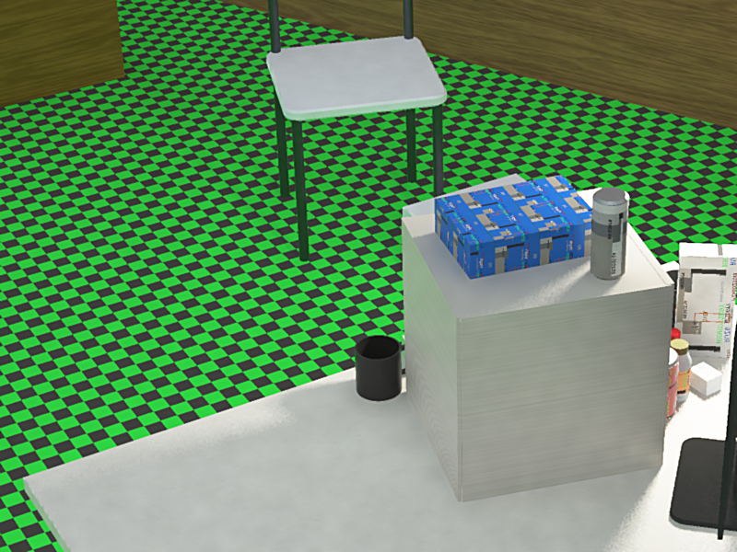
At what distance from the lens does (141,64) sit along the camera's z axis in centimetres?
622.3

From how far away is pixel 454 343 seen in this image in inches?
106.46

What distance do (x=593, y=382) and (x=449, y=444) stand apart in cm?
24.6

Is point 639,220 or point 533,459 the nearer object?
point 533,459

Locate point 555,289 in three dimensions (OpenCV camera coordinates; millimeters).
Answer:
(277, 20, 2731)

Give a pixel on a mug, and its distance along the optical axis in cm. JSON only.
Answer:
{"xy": [379, 367], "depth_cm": 304.7}

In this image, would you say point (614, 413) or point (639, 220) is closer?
point (614, 413)

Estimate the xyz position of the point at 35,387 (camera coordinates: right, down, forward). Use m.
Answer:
(-0.828, 0.278, 4.572)

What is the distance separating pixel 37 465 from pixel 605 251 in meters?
1.993

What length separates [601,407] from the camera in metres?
2.813

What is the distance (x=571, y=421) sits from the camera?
2.814 m

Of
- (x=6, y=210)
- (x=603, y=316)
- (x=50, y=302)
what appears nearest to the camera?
(x=603, y=316)

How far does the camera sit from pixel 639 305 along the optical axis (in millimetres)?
2735

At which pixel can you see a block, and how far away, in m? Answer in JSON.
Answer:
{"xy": [706, 379], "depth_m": 3.050}

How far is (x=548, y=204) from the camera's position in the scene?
2830 mm

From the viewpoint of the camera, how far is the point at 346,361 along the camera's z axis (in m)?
4.629

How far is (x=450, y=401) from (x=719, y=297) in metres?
0.583

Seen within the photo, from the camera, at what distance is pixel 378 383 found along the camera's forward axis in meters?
3.063

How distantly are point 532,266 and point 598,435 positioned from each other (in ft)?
0.942
